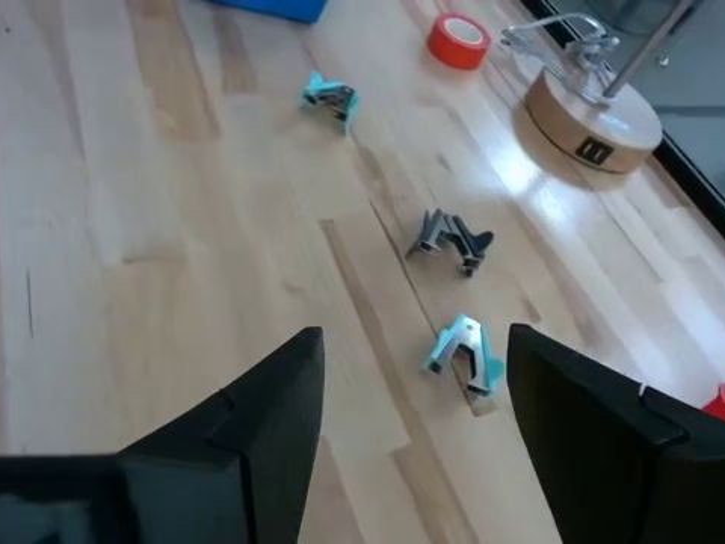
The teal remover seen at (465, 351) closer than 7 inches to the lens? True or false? false
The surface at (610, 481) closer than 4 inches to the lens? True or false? true
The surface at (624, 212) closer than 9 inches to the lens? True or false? false
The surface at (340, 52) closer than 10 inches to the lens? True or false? false
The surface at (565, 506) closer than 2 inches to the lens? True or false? false
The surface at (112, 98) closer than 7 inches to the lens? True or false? false
